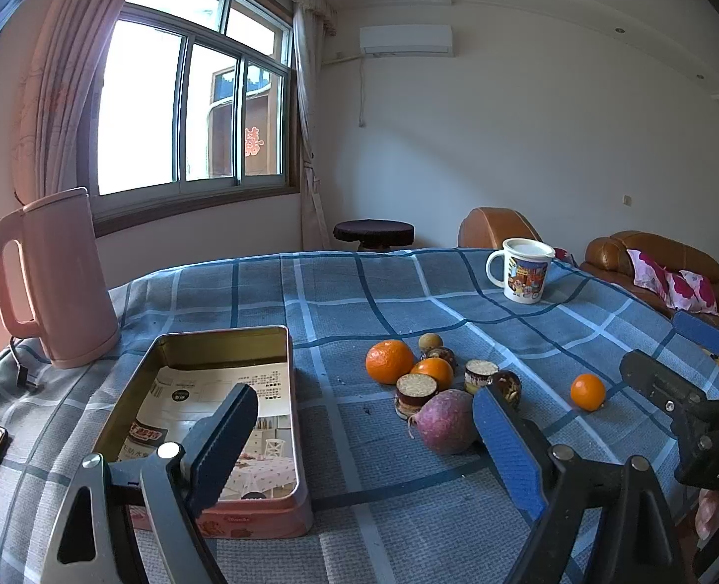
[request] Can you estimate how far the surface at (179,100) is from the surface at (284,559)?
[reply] approx. 68.3 in
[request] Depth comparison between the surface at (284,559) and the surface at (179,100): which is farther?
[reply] the surface at (179,100)
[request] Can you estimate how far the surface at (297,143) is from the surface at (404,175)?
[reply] approx. 37.1 in
